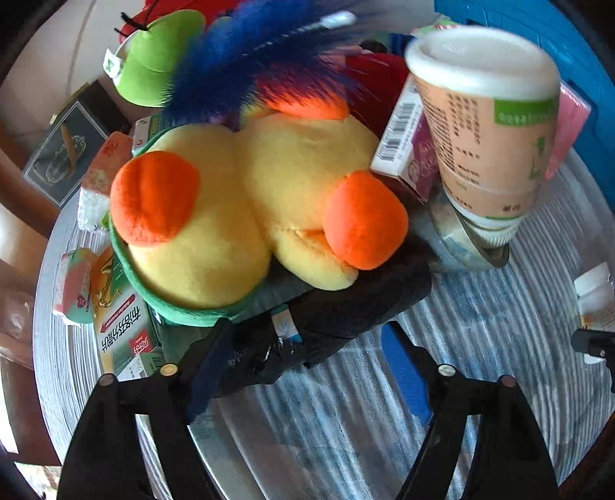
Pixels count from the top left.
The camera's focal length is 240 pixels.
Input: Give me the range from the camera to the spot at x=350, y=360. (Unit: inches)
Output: 5.1in, roughly.
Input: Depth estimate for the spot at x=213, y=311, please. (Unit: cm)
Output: The spot at x=213, y=311 sits about 10.4cm away.
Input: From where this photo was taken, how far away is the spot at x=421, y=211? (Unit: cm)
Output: Roughly 10.6cm.
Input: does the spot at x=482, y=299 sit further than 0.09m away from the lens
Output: Yep
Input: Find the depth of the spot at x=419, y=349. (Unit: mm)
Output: Looks like 86mm.
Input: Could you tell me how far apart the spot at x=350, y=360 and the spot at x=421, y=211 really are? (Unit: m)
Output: About 0.091m, straight-line.
